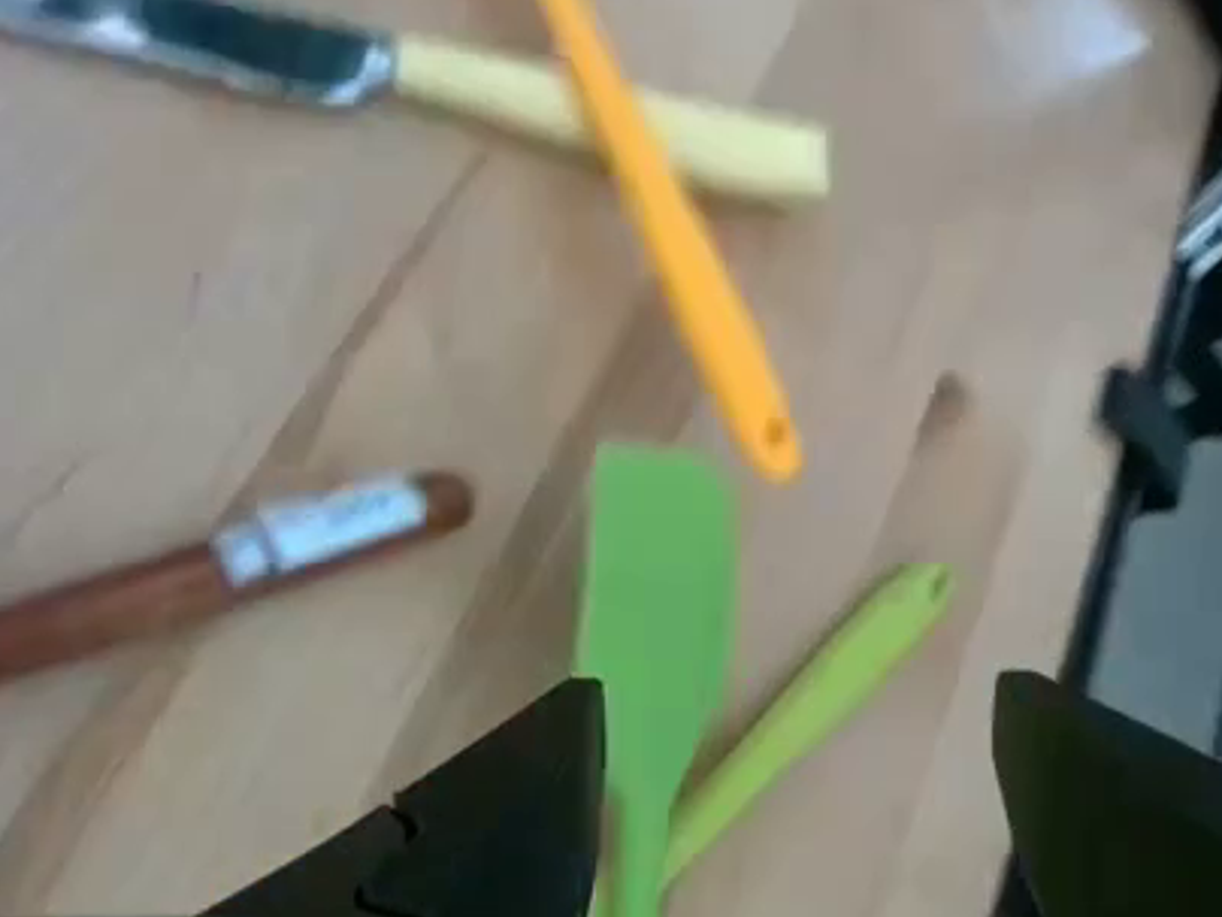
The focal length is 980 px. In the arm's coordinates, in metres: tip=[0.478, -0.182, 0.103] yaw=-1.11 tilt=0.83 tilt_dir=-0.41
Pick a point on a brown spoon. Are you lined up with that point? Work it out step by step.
Brown spoon: pixel (62, 624)
Where the gripper would land if it went straight down: (420, 698)
Gap right in the image ≈ -0.059 m
Gap up in the image ≈ 0.011 m
Image right, in the arm's axes = (cos(yaw), sin(yaw)) = (cos(-1.11), sin(-1.11)) = (0.445, -0.896)
Image up, in the arm's axes = (-sin(yaw), cos(yaw)) = (0.896, 0.445)
Move = gap right × image right + gap up × image up = -0.059 × (0.445, -0.896) + 0.011 × (0.896, 0.445) = (-0.016, 0.058) m
New position = tip + move = (0.478, -0.182) + (-0.016, 0.058) = (0.462, -0.124) m
Distance to move = √((-0.016)² + 0.058²) = 0.060 m
Lined up (within 0.02 m)? 0.060 ≥ 0.02, so no
